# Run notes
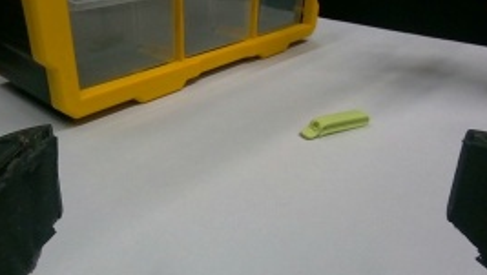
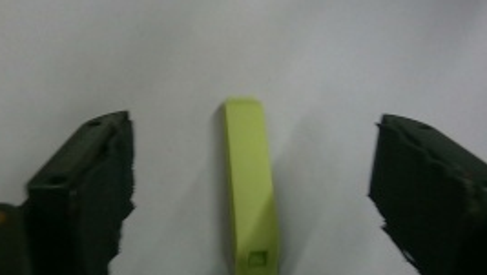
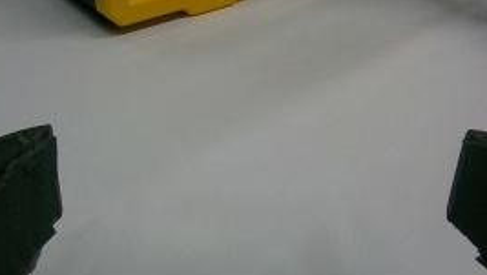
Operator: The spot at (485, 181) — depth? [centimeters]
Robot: About 8 centimetres.
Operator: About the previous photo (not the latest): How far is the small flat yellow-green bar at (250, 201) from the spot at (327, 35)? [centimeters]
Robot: Looks like 8 centimetres.
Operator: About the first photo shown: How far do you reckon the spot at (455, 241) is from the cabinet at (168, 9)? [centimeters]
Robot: Estimated: 29 centimetres.
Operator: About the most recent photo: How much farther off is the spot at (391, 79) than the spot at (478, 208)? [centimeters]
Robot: 22 centimetres behind.
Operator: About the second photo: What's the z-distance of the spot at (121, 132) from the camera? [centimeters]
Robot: Maybe 9 centimetres.
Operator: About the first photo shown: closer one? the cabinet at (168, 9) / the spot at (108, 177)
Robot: The spot at (108, 177).
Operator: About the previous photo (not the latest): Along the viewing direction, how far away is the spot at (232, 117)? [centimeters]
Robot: Roughly 13 centimetres.
